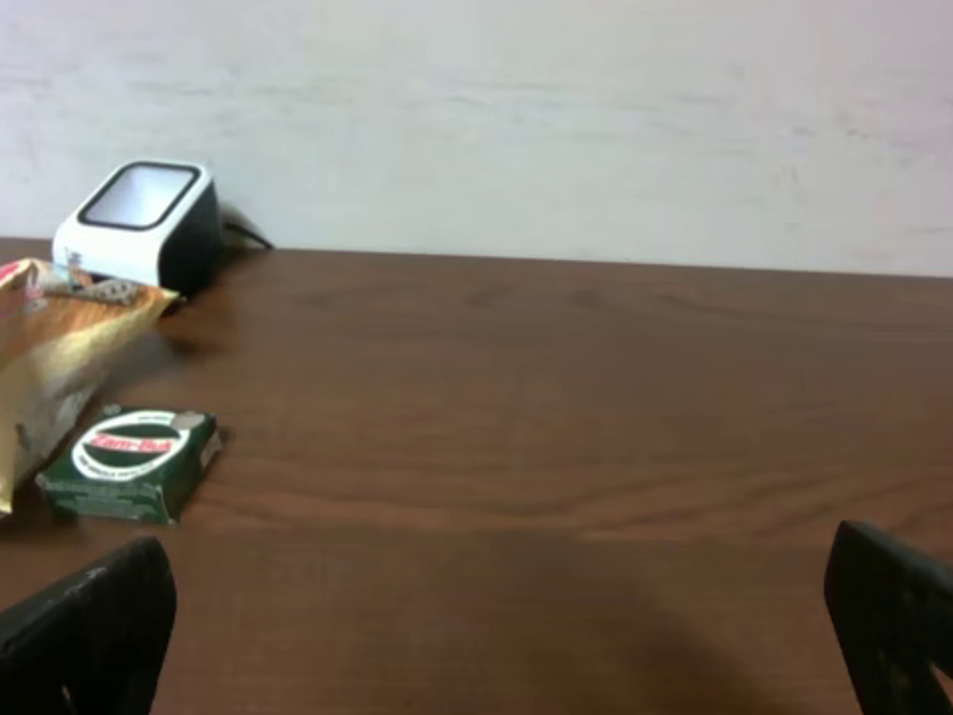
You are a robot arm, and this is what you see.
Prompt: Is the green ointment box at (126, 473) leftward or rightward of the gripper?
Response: left

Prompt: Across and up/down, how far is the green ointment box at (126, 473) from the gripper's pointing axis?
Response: left by 0.177 m; down by 0.112 m

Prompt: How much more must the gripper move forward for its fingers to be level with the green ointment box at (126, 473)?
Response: 0.188 m

